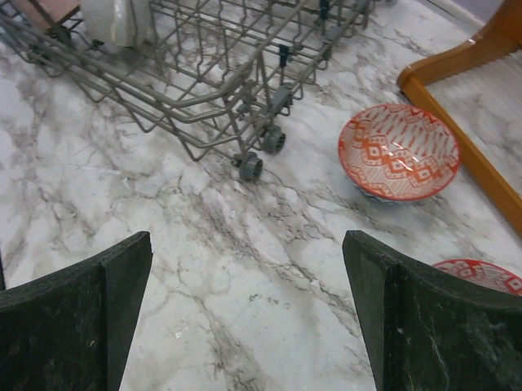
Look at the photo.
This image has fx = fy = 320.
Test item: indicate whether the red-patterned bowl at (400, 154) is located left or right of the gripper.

right

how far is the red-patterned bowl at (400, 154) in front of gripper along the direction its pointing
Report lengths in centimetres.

19.0 cm.

